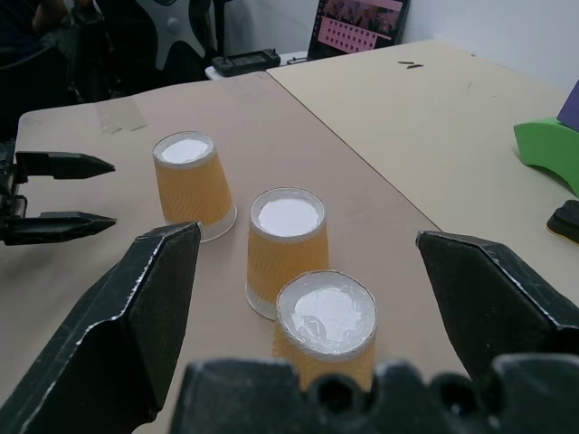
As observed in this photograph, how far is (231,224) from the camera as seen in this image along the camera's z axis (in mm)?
350

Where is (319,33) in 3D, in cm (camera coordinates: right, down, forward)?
(11.1, -55.5, 108.0)

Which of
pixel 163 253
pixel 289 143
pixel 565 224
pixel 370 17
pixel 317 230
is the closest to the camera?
pixel 163 253

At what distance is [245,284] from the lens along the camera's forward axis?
1.002 ft

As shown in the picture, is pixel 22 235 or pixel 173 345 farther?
pixel 22 235

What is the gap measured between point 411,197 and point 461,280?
0.32 metres

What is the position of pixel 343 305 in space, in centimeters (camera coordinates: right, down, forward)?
(3.1, 4.6, 18.4)

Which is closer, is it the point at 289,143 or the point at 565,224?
the point at 565,224

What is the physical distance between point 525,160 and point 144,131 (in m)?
0.50

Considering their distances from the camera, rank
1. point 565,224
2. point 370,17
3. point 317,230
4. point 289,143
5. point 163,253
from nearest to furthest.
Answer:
1. point 163,253
2. point 317,230
3. point 565,224
4. point 289,143
5. point 370,17

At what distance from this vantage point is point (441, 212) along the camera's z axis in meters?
0.37

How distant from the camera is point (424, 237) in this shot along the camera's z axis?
9.9cm

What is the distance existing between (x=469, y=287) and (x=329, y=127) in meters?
0.45

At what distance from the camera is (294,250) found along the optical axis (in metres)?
0.23

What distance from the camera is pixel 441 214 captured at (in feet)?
1.20

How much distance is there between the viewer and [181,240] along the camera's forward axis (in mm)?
85

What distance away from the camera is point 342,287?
19.2 cm

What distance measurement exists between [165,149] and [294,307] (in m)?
0.19

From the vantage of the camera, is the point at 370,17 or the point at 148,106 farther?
the point at 370,17

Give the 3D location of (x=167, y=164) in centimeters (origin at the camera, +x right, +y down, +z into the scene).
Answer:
(-9.2, -4.1, 28.5)

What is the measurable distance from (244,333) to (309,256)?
8.6cm

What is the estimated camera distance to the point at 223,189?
1.066 feet
